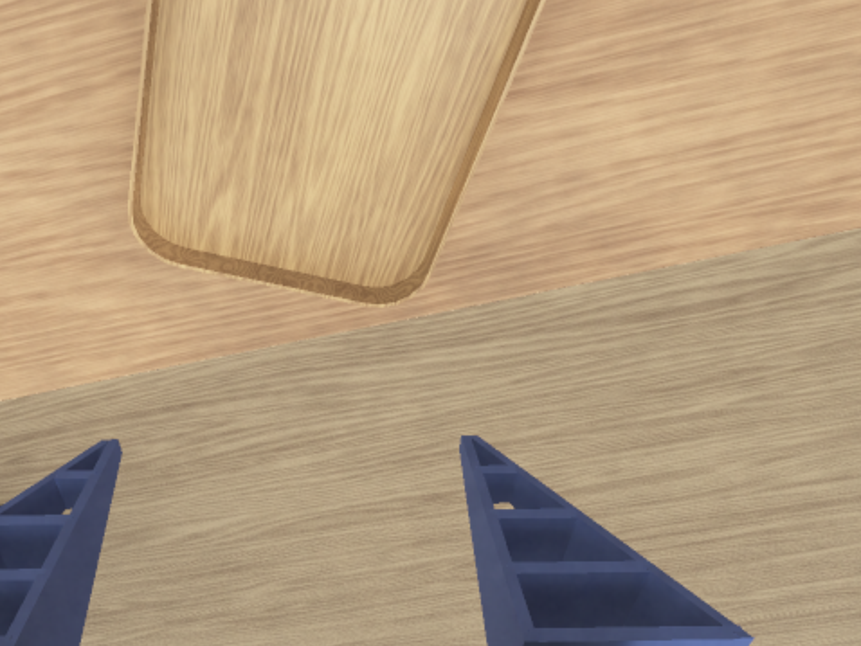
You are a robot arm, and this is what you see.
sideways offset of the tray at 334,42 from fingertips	right by 0.4 inches
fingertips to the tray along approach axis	11.1 inches
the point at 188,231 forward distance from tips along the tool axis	10.9 inches
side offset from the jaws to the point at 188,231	left by 3.3 inches
